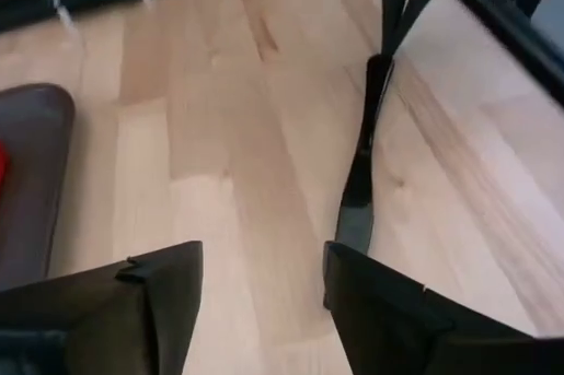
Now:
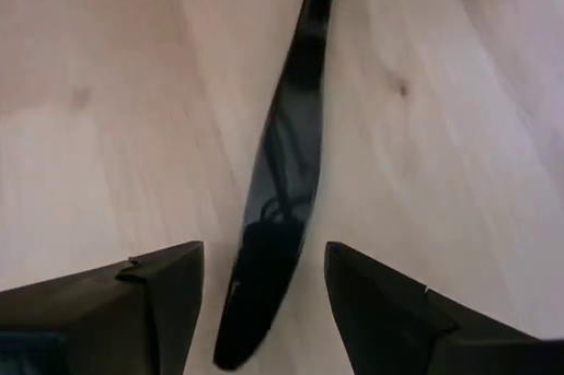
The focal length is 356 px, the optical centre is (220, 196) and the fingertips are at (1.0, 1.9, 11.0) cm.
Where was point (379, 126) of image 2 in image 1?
[389, 204]
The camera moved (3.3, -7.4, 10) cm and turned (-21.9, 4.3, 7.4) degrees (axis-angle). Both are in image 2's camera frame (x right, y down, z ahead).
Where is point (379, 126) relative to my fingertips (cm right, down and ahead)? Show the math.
Match in image 1: (389, 204)
Lens distortion: small
Without the rotation = (389, 204) rotated by (21.9, -4.3, -7.4) degrees = (359, 43)
Shift in y = 43 - 126 = -83 px
Pixels from centre = 43 - 196 = -153 px
Depth = (focal length * move down - pixels from centre * move ahead) / shift = (356 * (-7.4) - (-153) * 10) / (-83) = (-2634.4 - (-1530)) / (-83) = -1104.4 / (-83) = 13.3 cm
Right of the camera = (x - centre x) * depth / focal length = (379 - 220) * 13.3 / 356 = 5.9 cm
Down from the camera = (y - centre y) * depth / focal length = (126 - 196) * 13.3 / 356 = -2.6 cm
From the fingertips = (right, down, depth) - fingertips = (5.9, -2.6, 13.3) - (1.0, 1.9, 11.0) = (4.9, -4.5, 2.3) cm
Would closing now pinch that exact spot? no
